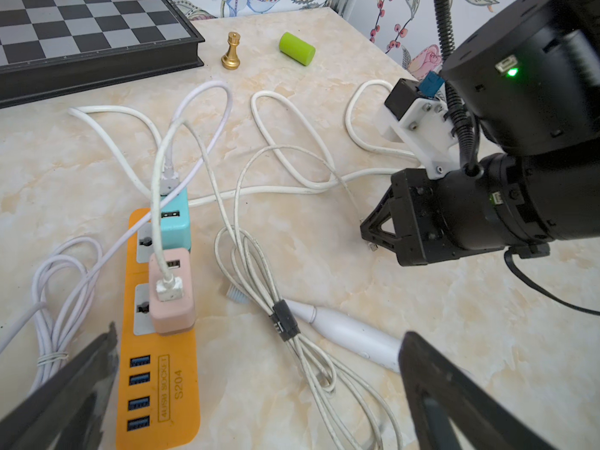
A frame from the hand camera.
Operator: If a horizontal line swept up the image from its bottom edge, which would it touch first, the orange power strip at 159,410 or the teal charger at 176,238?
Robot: the orange power strip
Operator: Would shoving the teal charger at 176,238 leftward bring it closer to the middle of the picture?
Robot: no
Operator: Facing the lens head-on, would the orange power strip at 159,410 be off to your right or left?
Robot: right
